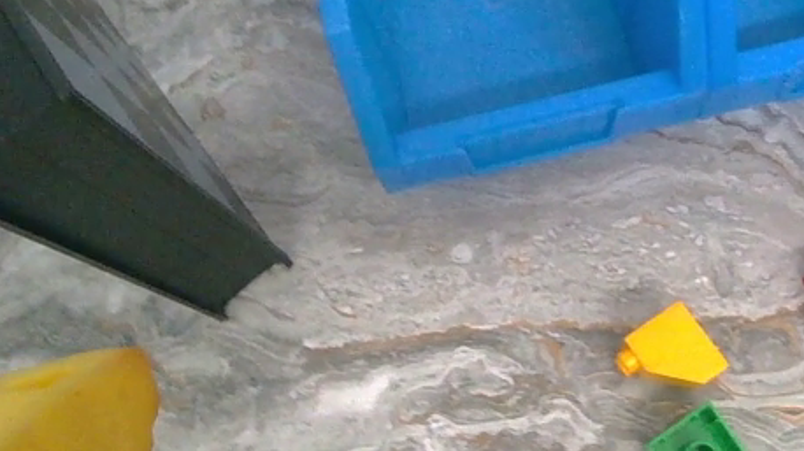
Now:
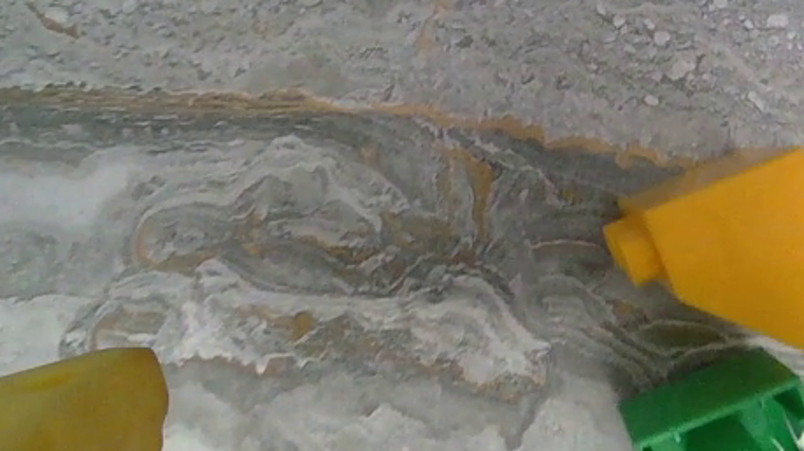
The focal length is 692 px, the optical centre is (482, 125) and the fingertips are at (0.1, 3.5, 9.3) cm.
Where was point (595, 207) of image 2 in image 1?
[609, 354]
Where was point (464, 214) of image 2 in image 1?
[550, 369]
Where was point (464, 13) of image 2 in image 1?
[532, 276]
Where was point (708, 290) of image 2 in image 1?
[658, 365]
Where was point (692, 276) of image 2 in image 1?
[650, 360]
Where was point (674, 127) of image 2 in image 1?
[636, 310]
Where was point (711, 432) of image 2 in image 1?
[679, 435]
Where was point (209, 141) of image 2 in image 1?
[425, 355]
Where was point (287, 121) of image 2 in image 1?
[460, 340]
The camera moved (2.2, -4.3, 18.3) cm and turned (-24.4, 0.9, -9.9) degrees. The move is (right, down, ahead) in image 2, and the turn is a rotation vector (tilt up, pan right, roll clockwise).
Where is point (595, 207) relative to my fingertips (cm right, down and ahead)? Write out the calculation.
In image 1: (609, 354)
Lens distortion: small
Corrected for the turn = (609, 354) rotated by (24.4, -0.9, 9.9) degrees = (577, 69)
Parallax in y = 69 - 207 = -138 px
Pixels from centre = 69 - 125 = -56 px
Depth = (focal length · move down - pixels from centre · move ahead) / parallax = (692 · (-4.3) - (-56) · 18.3) / (-138) = (-2975.6 - (-1024.8)) / (-138) = -1950.8 / (-138) = 14.1 cm
Right of the camera = (x - centre x) · depth / focal length = (595 - 482) · 14.1 / 692 = 2.3 cm
Down from the camera = (y - centre y) · depth / focal length = (207 - 125) · 14.1 / 692 = 1.7 cm
From the fingertips = (right, down, depth) - fingertips = (2.3, 1.7, 14.1) - (0.1, 3.5, 9.3) = (2.2, -1.8, 4.8) cm
Is that point where the fingertips would close? no
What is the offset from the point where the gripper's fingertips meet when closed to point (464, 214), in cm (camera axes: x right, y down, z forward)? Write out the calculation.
In image 1: (550, 369)
Lens distortion: small
Corrected for the turn = (550, 369) rotated by (24.4, -0.9, 9.9) degrees = (520, 73)
Parallax in y = 73 - 214 = -141 px
Pixels from centre = 73 - 125 = -52 px
Depth = (focal length · move down - pixels from centre · move ahead) / parallax = (692 · (-4.3) - (-52) · 18.3) / (-141) = (-2975.6 - (-951.6)) / (-141) = -2024 / (-141) = 14.4 cm
Right of the camera = (x - centre x) · depth / focal length = (464 - 482) · 14.4 / 692 = -0.4 cm
Down from the camera = (y - centre y) · depth / focal length = (214 - 125) · 14.4 / 692 = 1.9 cm
From the fingertips = (right, down, depth) - fingertips = (-0.4, 1.9, 14.4) - (0.1, 3.5, 9.3) = (-0.5, -1.6, 5.1) cm
Is that point where the fingertips would close? no
